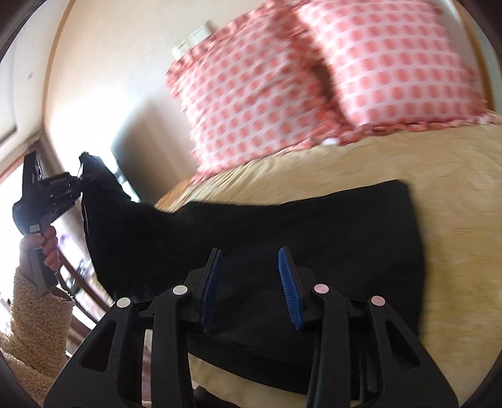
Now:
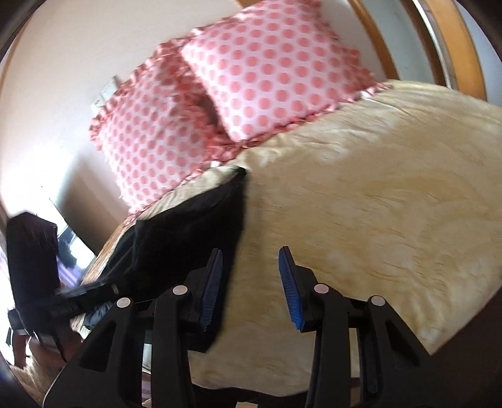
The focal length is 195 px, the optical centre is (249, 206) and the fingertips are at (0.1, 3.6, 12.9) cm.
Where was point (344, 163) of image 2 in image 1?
[493, 193]
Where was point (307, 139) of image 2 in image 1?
[445, 149]
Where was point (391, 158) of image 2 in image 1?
out of view
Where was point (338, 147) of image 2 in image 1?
[484, 173]
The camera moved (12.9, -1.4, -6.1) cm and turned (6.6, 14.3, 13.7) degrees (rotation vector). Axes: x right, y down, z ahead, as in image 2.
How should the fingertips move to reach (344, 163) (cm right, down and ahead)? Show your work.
In image 1: (493, 193)
Lens distortion: too large to triangulate
Depth by eye: about 20.7 cm
Right of the camera: about 11.2 cm
Down from the camera: about -5.0 cm
From the fingertips = (right, down, depth) - fingertips = (11.2, -5.0, 20.7) - (0.1, 3.6, 12.9) = (11.1, -8.6, 7.8) cm
Between the fingers? no
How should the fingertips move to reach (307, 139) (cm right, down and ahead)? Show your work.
In image 1: (445, 149)
Lens distortion: too large to triangulate
Depth by eye: about 31.5 cm
Right of the camera: about 10.1 cm
Down from the camera: about -11.7 cm
From the fingertips = (right, down, depth) - fingertips = (10.1, -11.7, 31.5) - (0.1, 3.6, 12.9) = (10.0, -15.3, 18.6) cm
Between the fingers? no
